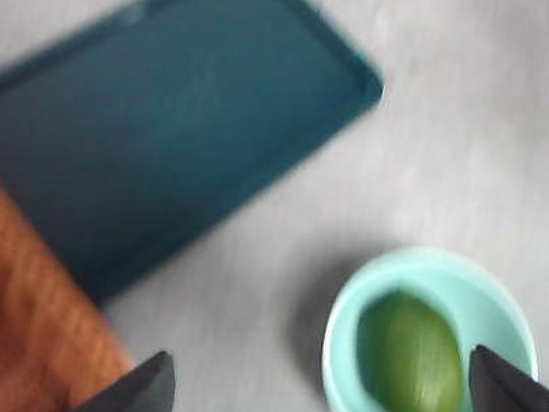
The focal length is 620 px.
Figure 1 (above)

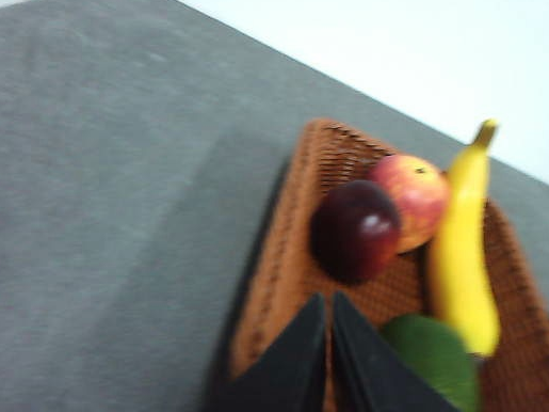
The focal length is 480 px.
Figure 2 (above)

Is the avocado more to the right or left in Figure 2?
right

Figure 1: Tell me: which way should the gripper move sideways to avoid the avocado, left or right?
left

